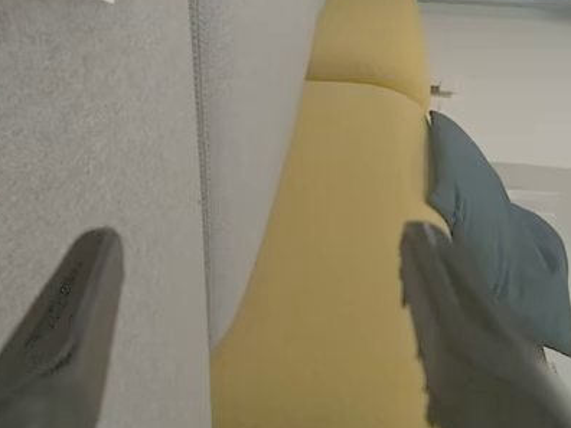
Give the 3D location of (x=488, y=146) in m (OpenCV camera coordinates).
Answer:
(0.622, -0.211, 2.194)

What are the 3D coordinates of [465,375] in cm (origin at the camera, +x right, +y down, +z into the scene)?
(2.0, 1.8, 8.0)

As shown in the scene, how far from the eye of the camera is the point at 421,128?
1.609 meters

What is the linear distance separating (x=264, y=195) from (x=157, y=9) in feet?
1.962

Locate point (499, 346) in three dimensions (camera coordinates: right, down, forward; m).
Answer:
(0.024, 0.015, 0.082)

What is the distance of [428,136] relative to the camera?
159.6 centimetres

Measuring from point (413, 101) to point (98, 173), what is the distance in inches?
60.98

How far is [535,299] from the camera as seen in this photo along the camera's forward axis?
4.723ft

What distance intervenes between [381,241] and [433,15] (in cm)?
249.0

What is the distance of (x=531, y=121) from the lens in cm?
236.5

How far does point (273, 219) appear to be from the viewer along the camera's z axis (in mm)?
1196

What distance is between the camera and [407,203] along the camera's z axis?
50.65 inches

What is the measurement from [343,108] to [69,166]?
1.417 meters

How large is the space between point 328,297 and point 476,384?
0.959m

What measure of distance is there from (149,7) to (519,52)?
114.14 inches

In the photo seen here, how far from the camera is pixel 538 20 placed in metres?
3.356

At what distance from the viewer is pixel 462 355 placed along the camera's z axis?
0.268 feet

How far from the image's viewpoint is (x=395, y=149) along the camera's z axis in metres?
1.466
